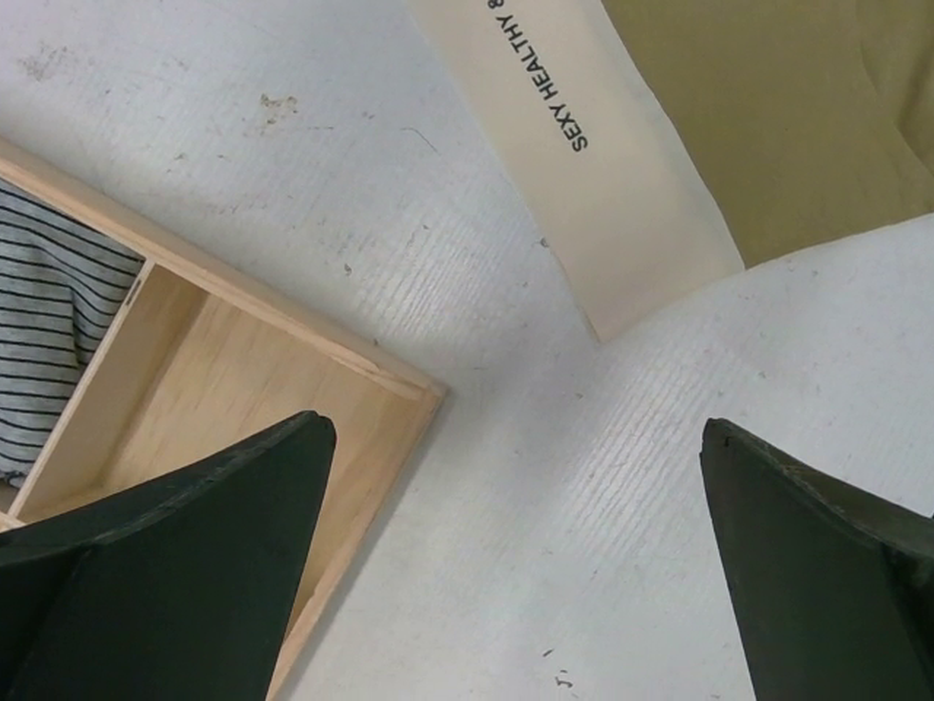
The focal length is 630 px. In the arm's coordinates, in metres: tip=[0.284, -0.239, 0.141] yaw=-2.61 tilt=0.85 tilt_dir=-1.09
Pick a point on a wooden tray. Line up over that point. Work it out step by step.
Wooden tray: at (218, 358)
Going straight down, the gripper lands at: (509, 385)
Offset right in the picture ≈ -0.124 m
Offset up in the picture ≈ 0.012 m
Picture right, in the arm's axes = (cos(yaw), sin(yaw)) = (cos(-2.61), sin(-2.61)) = (-0.862, -0.507)
Picture up, in the arm's axes = (-sin(yaw), cos(yaw)) = (0.507, -0.862)
Move = offset right × picture right + offset up × picture up = -0.124 × (-0.862, -0.507) + 0.012 × (0.507, -0.862) = (0.113, 0.053) m
New position = tip + move = (0.284, -0.239) + (0.113, 0.053) = (0.397, -0.186) m
Length of the move = √(0.113² + 0.053²) = 0.125 m
Lined up before moving (within 0.02 m)? 0.125 ≥ 0.02, so no
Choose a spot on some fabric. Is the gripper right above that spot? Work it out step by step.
Fabric: at (819, 91)
Going straight down, the gripper lands at: (509, 385)
Offset right in the picture ≈ 0.135 m
Offset up in the picture ≈ 0.132 m
Picture right, in the arm's axes = (cos(yaw), sin(yaw)) = (cos(-2.61), sin(-2.61)) = (-0.862, -0.507)
Picture up, in the arm's axes = (-sin(yaw), cos(yaw)) = (0.507, -0.862)
Move = offset right × picture right + offset up × picture up = 0.135 × (-0.862, -0.507) + 0.132 × (0.507, -0.862) = (-0.049, -0.182) m
New position = tip + move = (0.284, -0.239) + (-0.049, -0.182) = (0.235, -0.421) m
Length of the move = √((-0.049)² + (-0.182)²) = 0.188 m
Lined up (within 0.02 m)? 0.188 ≥ 0.02, so no
